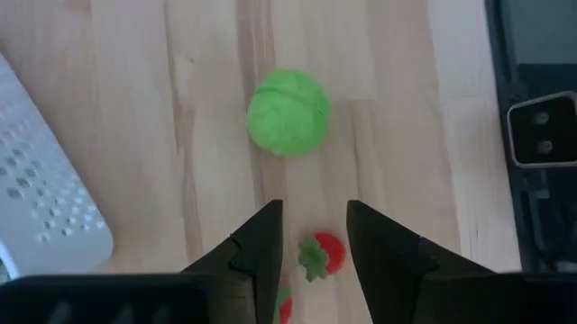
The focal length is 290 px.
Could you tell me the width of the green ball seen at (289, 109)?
About 0.046m
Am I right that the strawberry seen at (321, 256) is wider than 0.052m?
No
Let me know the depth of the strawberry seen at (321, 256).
About 0.178m
